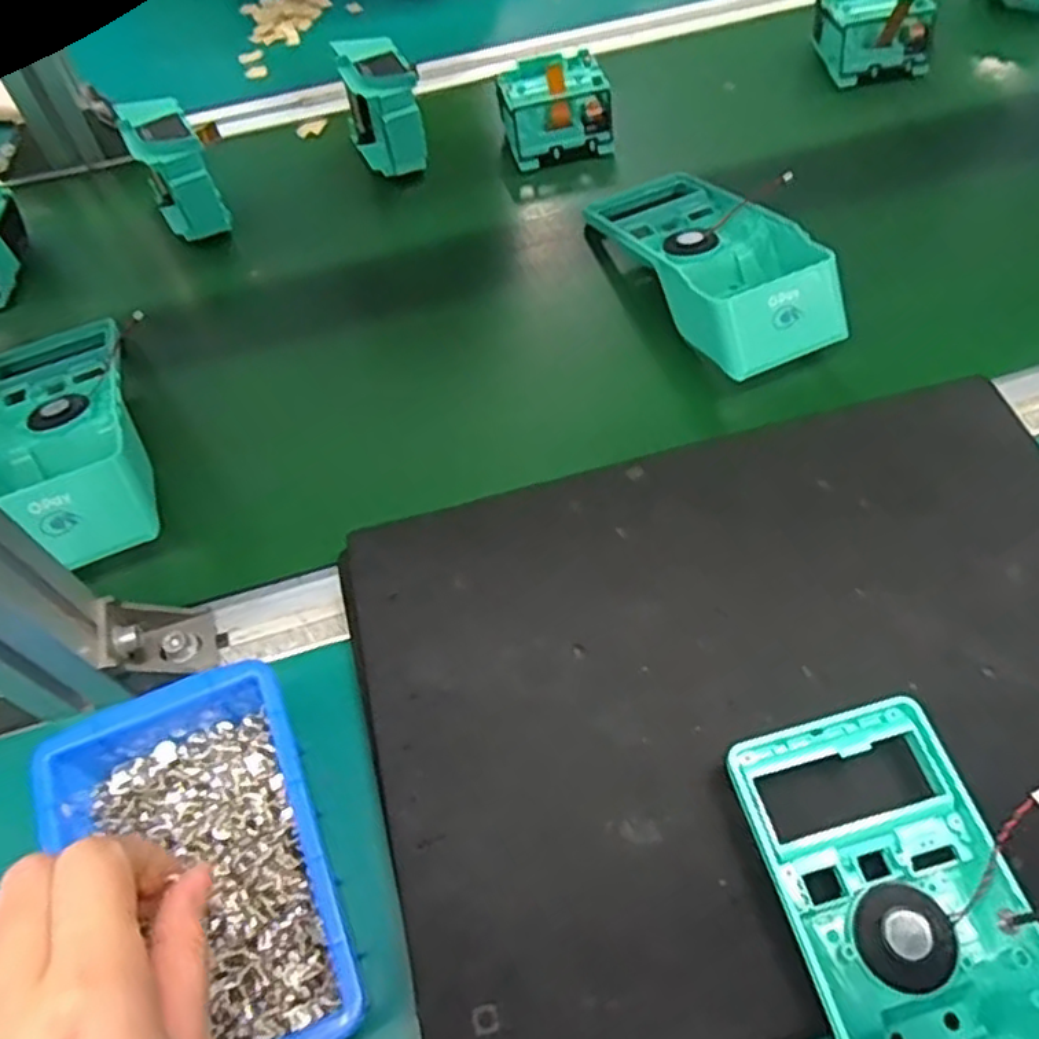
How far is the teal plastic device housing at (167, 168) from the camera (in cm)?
55.6
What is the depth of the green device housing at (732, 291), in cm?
50.5
